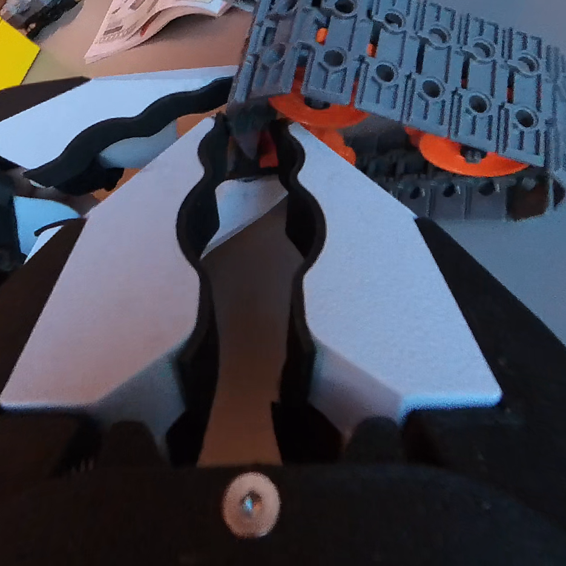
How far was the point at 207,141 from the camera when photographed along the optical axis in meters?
0.116

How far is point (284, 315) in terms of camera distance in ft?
0.644

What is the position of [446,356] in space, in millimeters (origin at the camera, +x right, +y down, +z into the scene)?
(23, 9, 75)

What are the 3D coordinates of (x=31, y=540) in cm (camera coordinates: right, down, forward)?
(-2.5, 2.4, 5.4)

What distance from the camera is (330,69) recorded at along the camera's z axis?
0.100 m

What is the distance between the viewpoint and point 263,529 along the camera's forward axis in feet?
0.194

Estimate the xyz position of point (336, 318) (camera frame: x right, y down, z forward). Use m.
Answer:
(0.008, 0.004, 0.079)

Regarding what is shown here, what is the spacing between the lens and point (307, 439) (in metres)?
0.178

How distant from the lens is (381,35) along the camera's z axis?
0.341 ft

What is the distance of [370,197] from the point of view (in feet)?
0.328

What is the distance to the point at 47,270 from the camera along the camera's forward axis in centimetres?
8.4

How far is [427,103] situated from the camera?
0.344 feet
